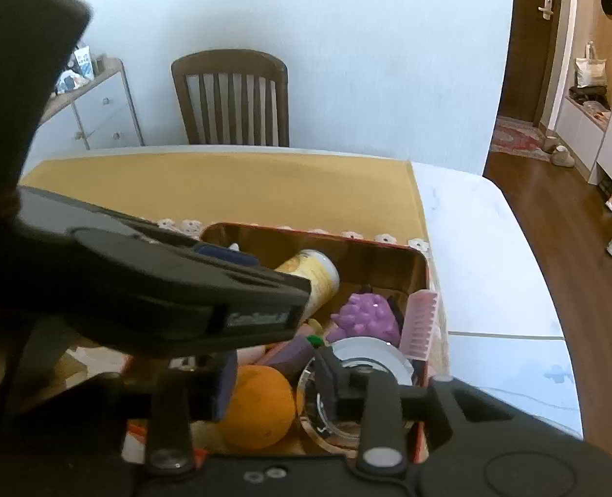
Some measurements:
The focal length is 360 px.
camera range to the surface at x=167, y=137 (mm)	1264
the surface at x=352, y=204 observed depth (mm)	418
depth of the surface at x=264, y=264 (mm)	317
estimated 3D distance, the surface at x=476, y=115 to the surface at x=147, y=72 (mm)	1136
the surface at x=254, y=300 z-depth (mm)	100
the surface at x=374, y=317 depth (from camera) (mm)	239
